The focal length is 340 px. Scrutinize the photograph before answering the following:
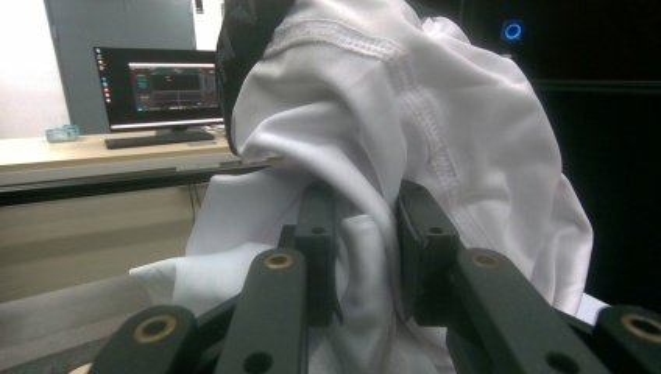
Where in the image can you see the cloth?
(406, 133)

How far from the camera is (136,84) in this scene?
4.782 feet

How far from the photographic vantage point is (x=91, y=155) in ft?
3.954

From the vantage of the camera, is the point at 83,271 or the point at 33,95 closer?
the point at 83,271

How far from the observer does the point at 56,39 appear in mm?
3216

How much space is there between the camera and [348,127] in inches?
3.71

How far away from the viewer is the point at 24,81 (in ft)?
10.439

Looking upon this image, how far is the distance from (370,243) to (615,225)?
49.00 inches

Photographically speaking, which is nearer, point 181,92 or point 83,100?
point 181,92

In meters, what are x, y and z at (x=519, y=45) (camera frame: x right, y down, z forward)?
(0.771, -0.577, 1.370)

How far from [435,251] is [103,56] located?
1705mm

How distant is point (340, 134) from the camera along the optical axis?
94 millimetres

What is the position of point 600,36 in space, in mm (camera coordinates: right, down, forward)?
(863, -482, 1073)

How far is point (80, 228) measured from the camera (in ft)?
3.958

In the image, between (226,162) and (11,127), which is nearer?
(226,162)

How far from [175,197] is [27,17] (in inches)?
125.31

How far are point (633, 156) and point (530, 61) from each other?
1.797 ft

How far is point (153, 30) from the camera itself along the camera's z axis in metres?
3.564
